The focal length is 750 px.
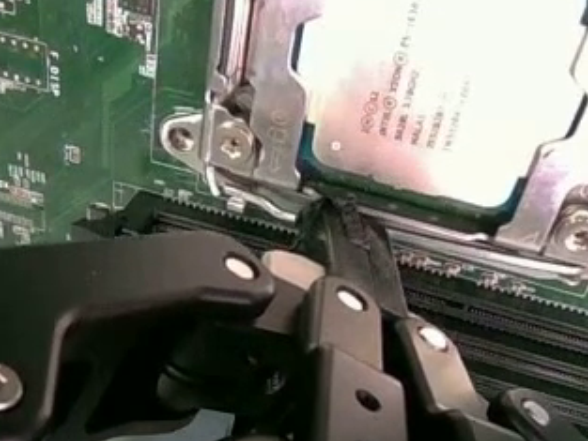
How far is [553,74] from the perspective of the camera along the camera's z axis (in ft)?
0.419

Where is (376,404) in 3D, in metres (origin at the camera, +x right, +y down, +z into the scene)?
(0.011, 0.024, 0.095)

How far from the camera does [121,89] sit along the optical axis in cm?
15.8

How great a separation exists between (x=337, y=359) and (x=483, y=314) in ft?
0.237

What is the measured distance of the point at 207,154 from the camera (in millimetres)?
154

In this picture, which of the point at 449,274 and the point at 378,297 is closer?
the point at 378,297

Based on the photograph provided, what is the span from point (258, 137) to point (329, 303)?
45 mm

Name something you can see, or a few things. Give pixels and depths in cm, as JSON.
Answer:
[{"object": "motherboard", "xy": [15, 59], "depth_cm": 16.0}]

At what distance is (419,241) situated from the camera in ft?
0.505

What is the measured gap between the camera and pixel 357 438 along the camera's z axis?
0.085 metres

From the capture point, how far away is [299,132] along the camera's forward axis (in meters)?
0.144

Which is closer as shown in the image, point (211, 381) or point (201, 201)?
point (211, 381)

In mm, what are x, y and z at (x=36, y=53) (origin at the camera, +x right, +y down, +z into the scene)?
(-53, -34, 158)

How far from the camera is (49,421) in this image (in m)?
0.073

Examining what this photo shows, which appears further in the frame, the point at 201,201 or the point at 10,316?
the point at 201,201

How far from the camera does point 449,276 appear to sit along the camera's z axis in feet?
0.529

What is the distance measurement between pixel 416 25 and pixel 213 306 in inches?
2.34
